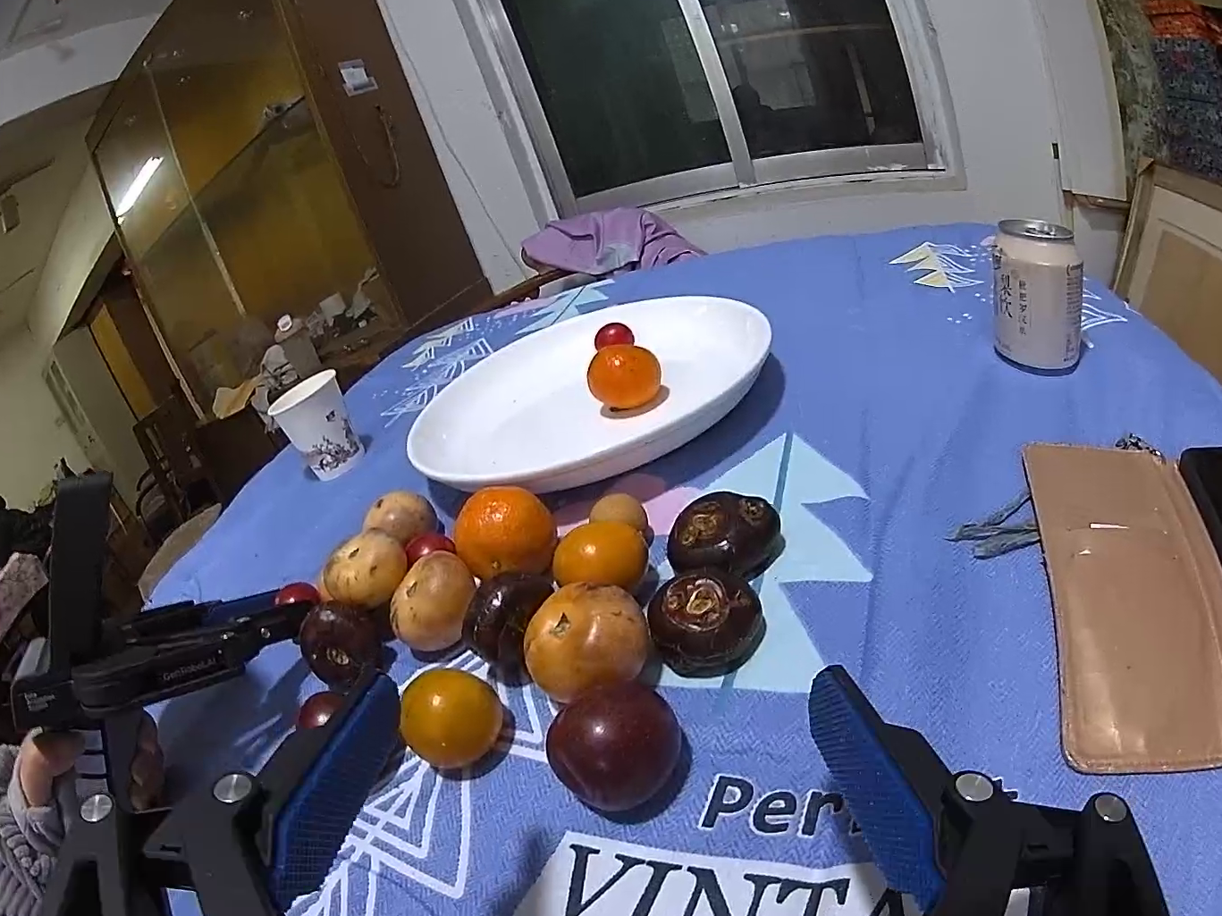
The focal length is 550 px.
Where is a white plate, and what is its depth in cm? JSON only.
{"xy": [521, 419], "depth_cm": 39.9}
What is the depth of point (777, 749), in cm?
15.7
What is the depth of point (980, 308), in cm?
33.8
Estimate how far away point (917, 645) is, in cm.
16.3
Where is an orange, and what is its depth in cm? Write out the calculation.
Pixel: (506, 528)
Edge pixels: (454, 535), (555, 527)
Span in the image = √((555 - 454)² + (535 - 527)²) = 101 px
Actual span ≈ 4.7 cm
Depth = focal length × actual span / span in the image = 550 × 4.7 / 101 = 25.6 cm
